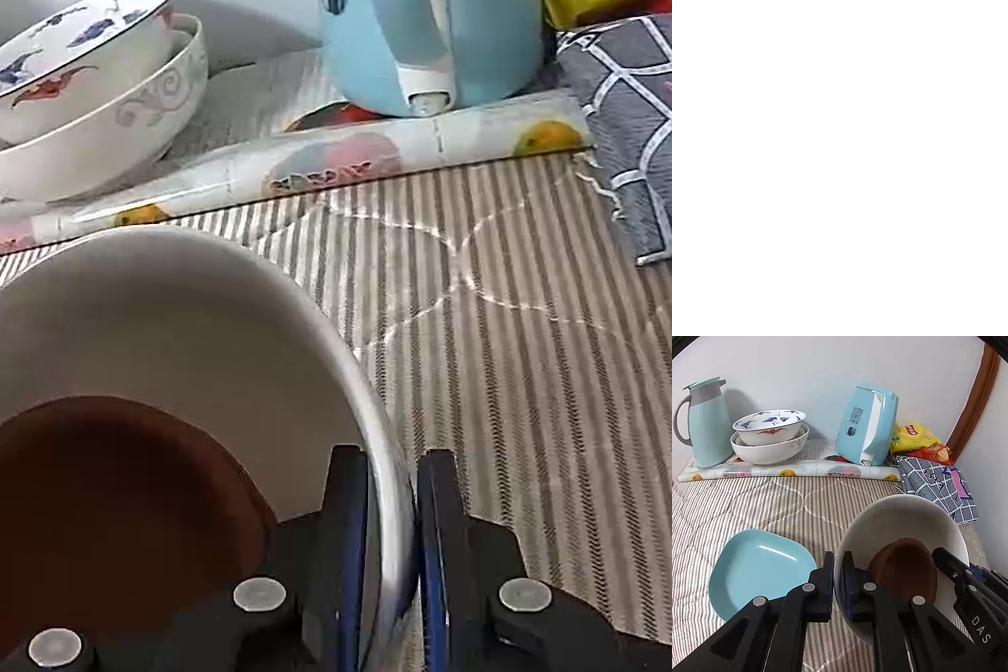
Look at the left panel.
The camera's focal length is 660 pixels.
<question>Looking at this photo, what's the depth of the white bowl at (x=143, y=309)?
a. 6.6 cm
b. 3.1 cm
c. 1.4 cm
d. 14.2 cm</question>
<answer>d. 14.2 cm</answer>
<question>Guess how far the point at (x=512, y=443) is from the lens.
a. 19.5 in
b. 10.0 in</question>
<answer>b. 10.0 in</answer>
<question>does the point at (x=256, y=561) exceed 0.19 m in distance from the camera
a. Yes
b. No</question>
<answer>b. No</answer>
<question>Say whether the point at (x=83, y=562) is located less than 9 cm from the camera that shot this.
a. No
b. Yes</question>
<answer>a. No</answer>
